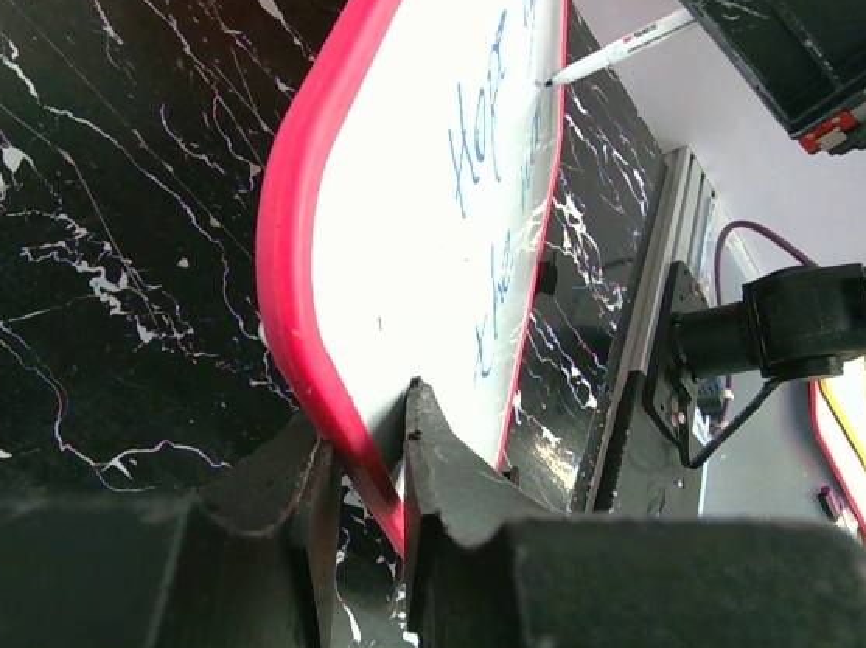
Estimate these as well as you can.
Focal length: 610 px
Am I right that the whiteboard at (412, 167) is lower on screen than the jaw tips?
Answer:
no
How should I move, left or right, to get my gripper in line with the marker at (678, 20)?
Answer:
right
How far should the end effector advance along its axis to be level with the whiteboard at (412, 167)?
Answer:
0.9 in
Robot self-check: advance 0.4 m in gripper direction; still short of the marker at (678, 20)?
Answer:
no
